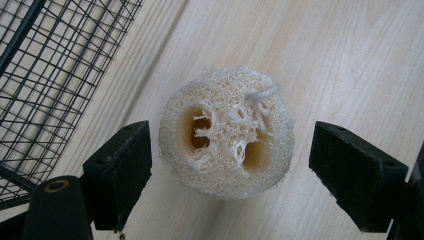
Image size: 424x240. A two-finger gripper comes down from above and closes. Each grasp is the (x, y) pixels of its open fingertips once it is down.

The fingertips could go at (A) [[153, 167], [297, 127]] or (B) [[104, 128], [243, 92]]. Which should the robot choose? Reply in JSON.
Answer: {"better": "A", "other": "finger_hits_object"}

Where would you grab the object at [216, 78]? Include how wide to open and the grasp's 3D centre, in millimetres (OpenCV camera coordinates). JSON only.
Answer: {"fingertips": [[148, 159], [298, 118]], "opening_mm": 83, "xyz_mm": [6, 10, 116]}

